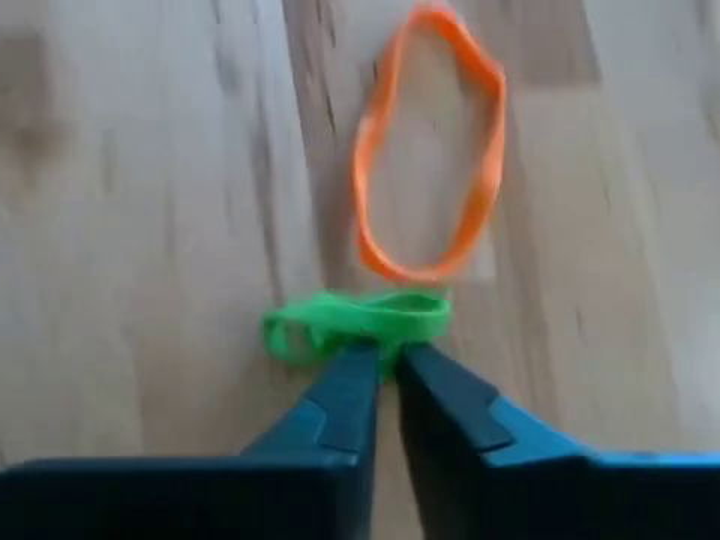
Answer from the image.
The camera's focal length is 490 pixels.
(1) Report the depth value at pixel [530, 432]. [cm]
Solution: 6.3 centimetres from the camera.
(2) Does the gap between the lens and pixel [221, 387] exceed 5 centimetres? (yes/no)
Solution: yes
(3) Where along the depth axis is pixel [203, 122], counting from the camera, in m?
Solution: It's 0.116 metres away.
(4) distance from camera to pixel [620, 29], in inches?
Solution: That's 5.6 inches.
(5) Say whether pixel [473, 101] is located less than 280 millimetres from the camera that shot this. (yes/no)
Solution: yes
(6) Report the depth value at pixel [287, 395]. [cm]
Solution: About 10.9 centimetres from the camera.
